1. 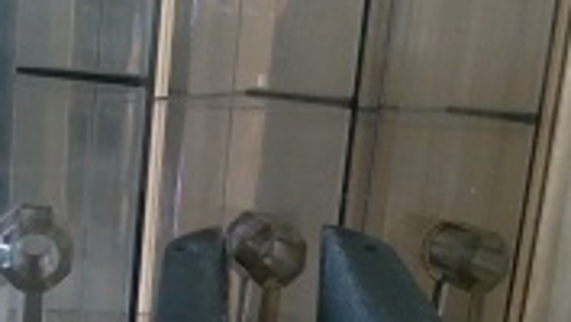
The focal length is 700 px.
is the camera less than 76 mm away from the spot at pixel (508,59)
Nope
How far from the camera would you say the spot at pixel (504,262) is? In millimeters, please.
111 mm
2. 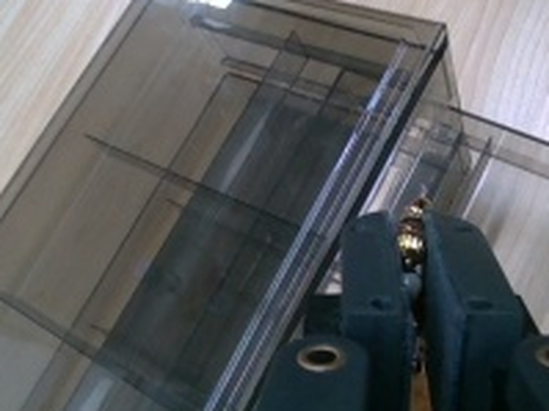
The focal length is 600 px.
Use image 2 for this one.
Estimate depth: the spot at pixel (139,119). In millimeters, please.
269 mm
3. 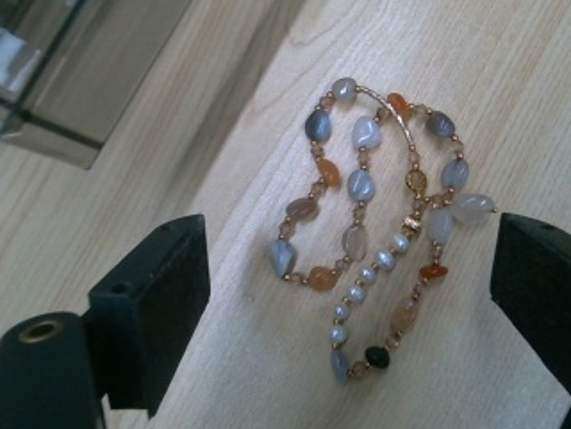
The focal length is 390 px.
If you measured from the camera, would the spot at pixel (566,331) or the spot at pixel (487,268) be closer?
The spot at pixel (566,331)
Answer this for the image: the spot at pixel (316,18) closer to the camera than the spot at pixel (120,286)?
Nope
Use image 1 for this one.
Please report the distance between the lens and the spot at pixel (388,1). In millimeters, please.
114 mm
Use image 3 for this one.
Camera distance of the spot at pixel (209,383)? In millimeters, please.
125 mm
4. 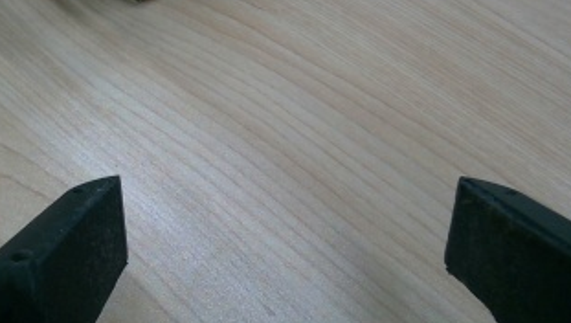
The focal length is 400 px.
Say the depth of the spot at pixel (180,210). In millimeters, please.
127 mm
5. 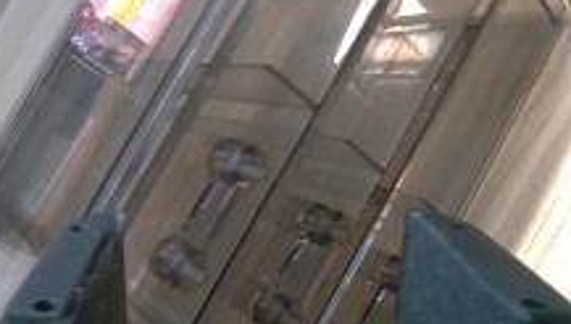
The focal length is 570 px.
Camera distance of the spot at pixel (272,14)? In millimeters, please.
131 mm
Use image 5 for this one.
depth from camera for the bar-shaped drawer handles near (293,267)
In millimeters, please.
147 mm
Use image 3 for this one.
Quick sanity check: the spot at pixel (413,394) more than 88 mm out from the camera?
Yep
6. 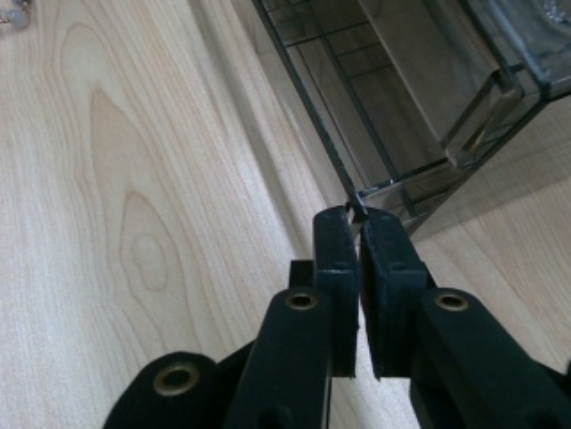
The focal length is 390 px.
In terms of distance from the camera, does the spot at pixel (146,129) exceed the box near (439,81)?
Yep
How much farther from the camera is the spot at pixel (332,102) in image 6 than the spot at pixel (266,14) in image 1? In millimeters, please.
73 mm
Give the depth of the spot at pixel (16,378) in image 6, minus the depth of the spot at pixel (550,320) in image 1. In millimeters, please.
24 mm
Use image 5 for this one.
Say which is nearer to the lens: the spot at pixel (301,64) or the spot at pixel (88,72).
The spot at pixel (301,64)
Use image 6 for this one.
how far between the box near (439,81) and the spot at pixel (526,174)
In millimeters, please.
60 mm
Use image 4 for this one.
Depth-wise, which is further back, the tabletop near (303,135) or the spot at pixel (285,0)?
The spot at pixel (285,0)
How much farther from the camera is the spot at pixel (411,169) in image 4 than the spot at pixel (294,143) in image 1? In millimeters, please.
38 mm
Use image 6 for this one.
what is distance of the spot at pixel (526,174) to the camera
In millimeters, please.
117 mm
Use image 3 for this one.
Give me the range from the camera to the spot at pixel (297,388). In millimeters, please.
120 mm
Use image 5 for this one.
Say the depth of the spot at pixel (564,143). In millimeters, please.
179 mm
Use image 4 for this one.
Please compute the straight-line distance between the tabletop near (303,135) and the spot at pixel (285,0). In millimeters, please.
78 mm
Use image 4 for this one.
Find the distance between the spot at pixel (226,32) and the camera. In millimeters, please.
174 mm
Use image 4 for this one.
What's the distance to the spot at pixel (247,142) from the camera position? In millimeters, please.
144 mm
